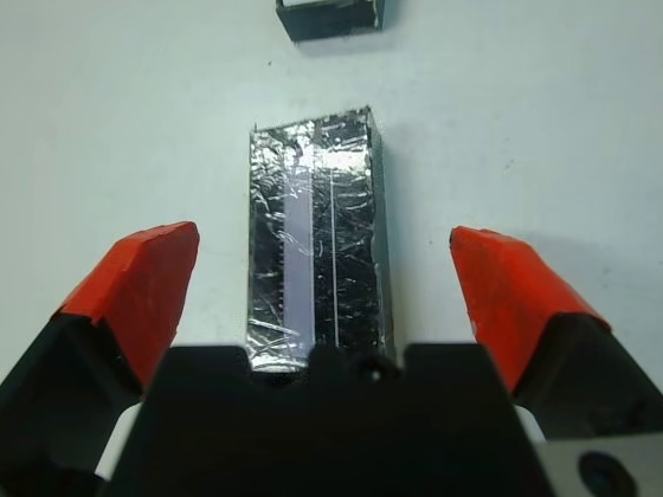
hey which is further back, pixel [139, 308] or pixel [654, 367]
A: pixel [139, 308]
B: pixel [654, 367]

B

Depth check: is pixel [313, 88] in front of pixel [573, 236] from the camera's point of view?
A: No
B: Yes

A

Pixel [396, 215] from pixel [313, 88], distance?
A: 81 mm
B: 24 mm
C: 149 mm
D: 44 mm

A

